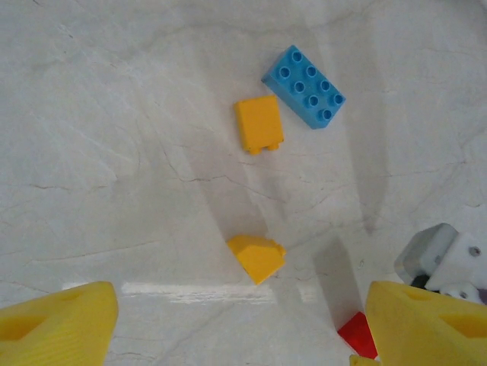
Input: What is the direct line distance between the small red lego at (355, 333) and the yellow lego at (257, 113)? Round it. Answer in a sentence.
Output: From the small red lego at (355, 333) to the yellow lego at (257, 113) it is 22 centimeters.
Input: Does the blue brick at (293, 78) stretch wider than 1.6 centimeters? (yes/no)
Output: yes
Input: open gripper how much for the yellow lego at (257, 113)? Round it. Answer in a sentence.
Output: The width of the yellow lego at (257, 113) is 3 centimeters.
